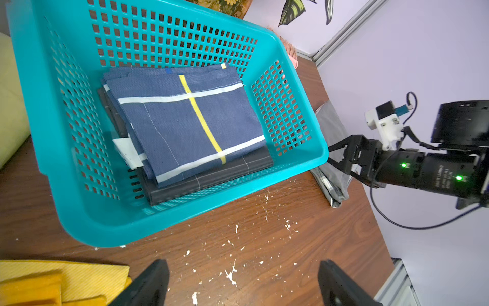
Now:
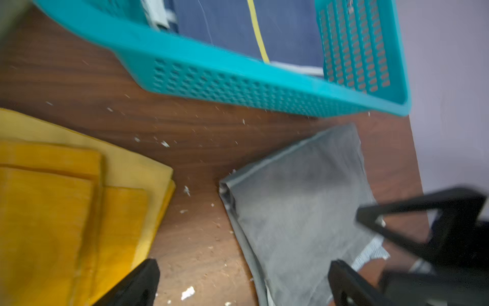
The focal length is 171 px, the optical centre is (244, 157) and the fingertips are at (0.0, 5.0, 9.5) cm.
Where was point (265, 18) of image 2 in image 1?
[212, 117]
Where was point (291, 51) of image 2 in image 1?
[237, 132]
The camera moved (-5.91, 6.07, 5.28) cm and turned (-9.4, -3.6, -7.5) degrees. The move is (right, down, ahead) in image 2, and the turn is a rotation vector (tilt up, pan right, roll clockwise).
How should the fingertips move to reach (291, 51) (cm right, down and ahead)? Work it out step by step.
In image 1: (237, 132)
Lens distortion: small, but non-square pixels can throw off triangulation
Depth by eye ≈ 25.3 cm
Right of the camera ≈ 7.1 cm
Down from the camera ≈ -14.6 cm
From the fingertips = (right, down, depth) − fingertips = (7.1, -14.6, 25.3) − (0.0, 5.0, 9.5) = (7.1, -19.6, 15.8) cm
Between the fingers? no
